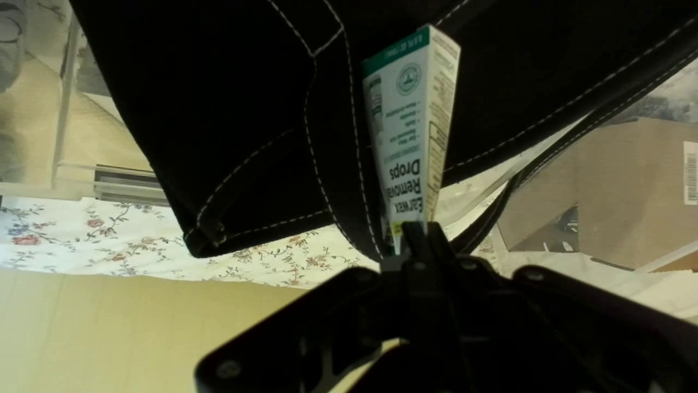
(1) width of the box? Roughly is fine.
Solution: Approximately 0.03 m
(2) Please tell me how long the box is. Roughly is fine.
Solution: Approximately 0.08 m
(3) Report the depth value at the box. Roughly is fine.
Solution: Approximately 0.16 m
